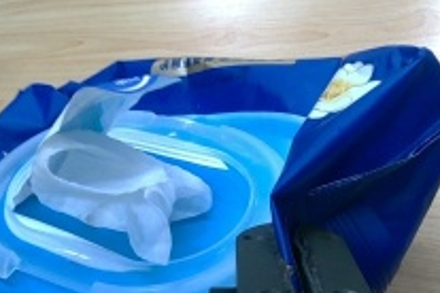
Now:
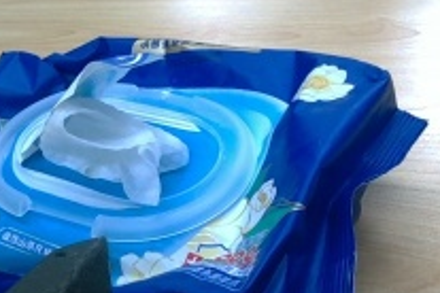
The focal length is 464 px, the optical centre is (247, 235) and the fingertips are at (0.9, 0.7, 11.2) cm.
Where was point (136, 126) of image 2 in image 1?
[146, 163]
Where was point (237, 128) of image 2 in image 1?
[270, 164]
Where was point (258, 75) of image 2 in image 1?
[292, 93]
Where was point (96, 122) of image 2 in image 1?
[97, 159]
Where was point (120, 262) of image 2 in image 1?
out of view
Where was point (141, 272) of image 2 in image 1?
out of view
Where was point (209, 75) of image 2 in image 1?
[236, 96]
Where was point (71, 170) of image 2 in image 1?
[70, 218]
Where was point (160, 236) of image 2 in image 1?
out of view
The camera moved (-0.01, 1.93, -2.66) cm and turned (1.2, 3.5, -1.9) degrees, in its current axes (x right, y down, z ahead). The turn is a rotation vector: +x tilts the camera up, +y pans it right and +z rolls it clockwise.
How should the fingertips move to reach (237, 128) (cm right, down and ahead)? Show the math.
In image 1: (270, 164)
Lens distortion: small
Without the rotation = (270, 164) rotated by (-1.2, -3.5, 1.9) degrees = (244, 174)
Disparity in y = 174 - 128 = 46 px
Pixels from centre = 174 - 235 = -61 px
Depth = (focal length * move down - pixels from centre * move ahead) / disparity = (464 * 1.93 - (-61) * (-2.66)) / 46 = (895.52 - 162.26) / 46 = 733.26 / 46 = 15.9 cm
Right of the camera = (x - centre x) * depth / focal length = (237 - 247) * 15.9 / 464 = -0.3 cm
Down from the camera = (y - centre y) * depth / focal length = (128 - 235) * 15.9 / 464 = -3.7 cm
Offset = (right, down, depth) - fingertips = (-0.3, -3.7, 15.9) - (0.9, 0.7, 11.2) = (-1.2, -4.4, 4.7) cm
Between the fingers? no
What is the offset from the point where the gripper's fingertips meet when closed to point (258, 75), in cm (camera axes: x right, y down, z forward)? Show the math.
In image 1: (292, 93)
Lens distortion: small
Without the rotation = (292, 93) rotated by (-1.2, -3.5, 1.9) degrees = (268, 105)
Disparity in y = 105 - 75 = 30 px
Pixels from centre = 105 - 235 = -130 px
Depth = (focal length * move down - pixels from centre * move ahead) / disparity = (464 * 1.93 - (-130) * (-2.66)) / 30 = (895.52 - 345.8) / 30 = 549.72 / 30 = 18.3 cm
Right of the camera = (x - centre x) * depth / focal length = (258 - 247) * 18.3 / 464 = 0.4 cm
Down from the camera = (y - centre y) * depth / focal length = (75 - 235) * 18.3 / 464 = -6.3 cm
Offset = (right, down, depth) - fingertips = (0.4, -6.3, 18.3) - (0.9, 0.7, 11.2) = (-0.5, -7.0, 7.1) cm
Between the fingers? no
